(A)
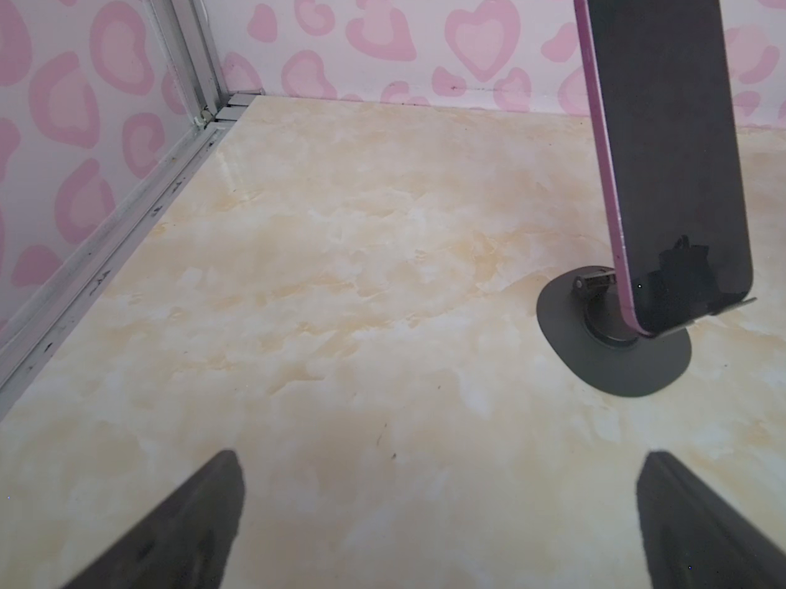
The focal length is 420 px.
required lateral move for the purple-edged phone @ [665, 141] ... right
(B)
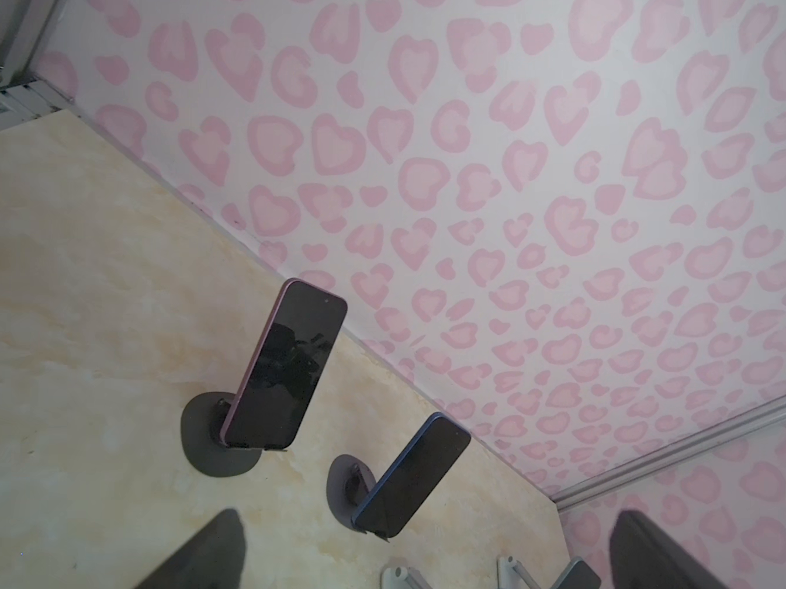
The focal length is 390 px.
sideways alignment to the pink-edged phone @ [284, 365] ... left by 12.4 centimetres
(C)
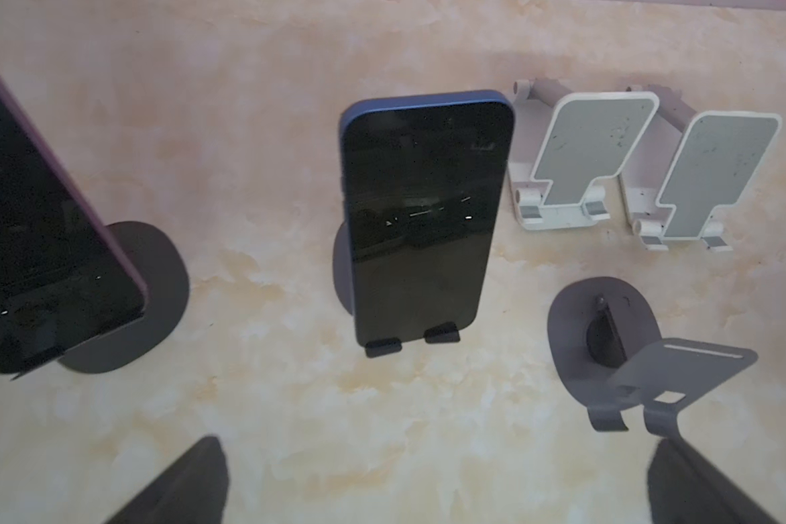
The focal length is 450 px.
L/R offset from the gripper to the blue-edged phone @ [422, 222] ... left by 0.4 centimetres
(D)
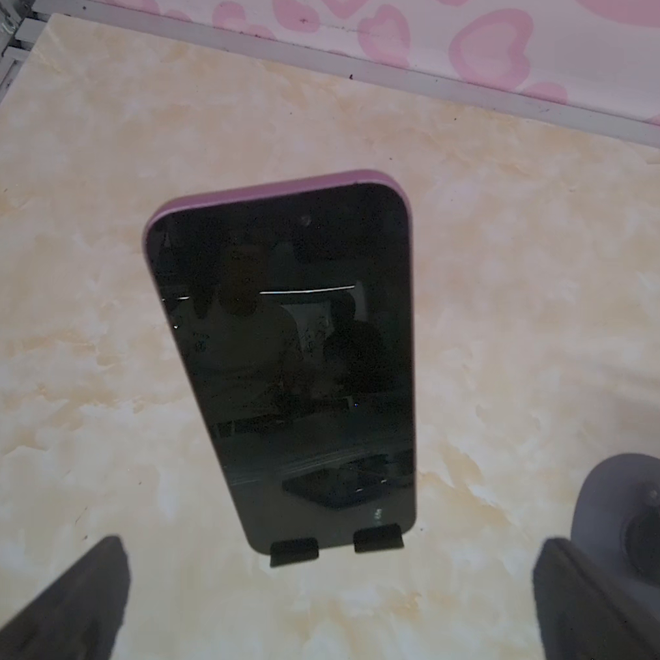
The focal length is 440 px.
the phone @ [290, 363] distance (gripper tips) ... 5.6 centimetres
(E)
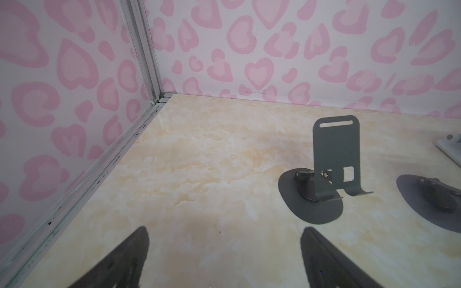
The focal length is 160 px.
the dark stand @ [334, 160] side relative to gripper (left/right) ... right
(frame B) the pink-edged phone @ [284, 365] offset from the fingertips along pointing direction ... 23.5 centimetres
